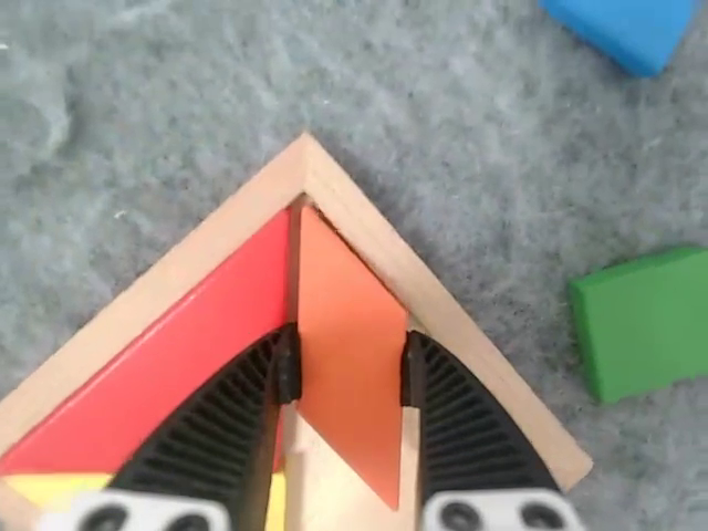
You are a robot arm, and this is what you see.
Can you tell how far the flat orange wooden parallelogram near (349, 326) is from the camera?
11.9 centimetres

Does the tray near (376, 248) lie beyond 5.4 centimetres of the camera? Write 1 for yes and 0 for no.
1

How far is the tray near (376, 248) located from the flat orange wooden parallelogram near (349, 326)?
2.0 centimetres

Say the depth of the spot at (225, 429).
9.0 centimetres

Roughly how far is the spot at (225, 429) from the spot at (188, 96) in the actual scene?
7.5 centimetres

